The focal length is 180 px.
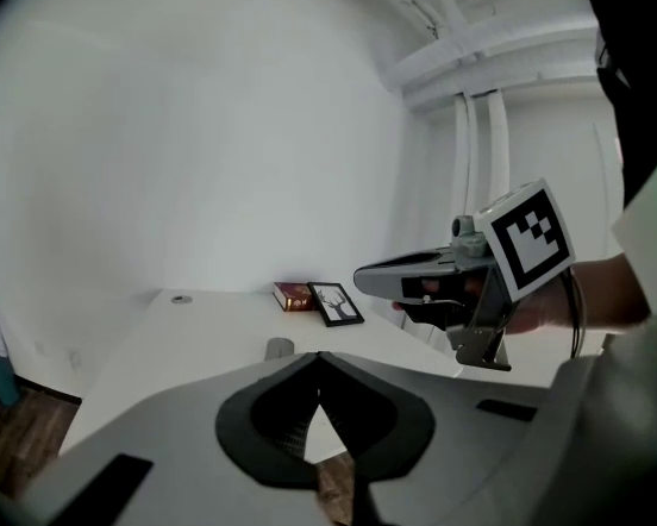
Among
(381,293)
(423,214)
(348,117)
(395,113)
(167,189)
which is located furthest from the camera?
(423,214)

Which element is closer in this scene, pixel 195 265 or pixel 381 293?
pixel 381 293

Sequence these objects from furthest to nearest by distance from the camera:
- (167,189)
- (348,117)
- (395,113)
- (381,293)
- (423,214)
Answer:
(423,214), (395,113), (348,117), (167,189), (381,293)

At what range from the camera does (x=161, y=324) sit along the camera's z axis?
12.97 inches

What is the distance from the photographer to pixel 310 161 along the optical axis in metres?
0.662

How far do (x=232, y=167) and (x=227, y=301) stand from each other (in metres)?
0.470

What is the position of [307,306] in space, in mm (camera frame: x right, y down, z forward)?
(-71, 151, 608)

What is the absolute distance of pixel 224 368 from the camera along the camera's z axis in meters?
0.286

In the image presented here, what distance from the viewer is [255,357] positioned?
34.2 centimetres

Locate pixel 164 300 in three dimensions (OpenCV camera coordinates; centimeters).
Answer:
(-51.0, 12.2, 42.9)

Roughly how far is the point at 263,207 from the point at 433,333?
38.59 inches

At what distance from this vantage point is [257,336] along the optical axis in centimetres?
41.5

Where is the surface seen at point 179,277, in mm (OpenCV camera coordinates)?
(-530, 56, 517)

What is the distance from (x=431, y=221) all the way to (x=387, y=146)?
21.03 inches

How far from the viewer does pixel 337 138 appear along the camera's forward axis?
2.279 ft

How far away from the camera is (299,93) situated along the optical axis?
561 millimetres

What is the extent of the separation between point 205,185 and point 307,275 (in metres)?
0.535

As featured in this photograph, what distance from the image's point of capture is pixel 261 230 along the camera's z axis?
63.3 cm

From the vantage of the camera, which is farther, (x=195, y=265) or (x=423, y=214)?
(x=423, y=214)

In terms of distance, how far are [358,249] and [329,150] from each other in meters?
0.478

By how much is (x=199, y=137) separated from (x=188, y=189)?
0.188 meters

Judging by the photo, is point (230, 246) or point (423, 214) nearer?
point (230, 246)

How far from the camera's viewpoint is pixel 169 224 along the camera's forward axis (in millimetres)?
464
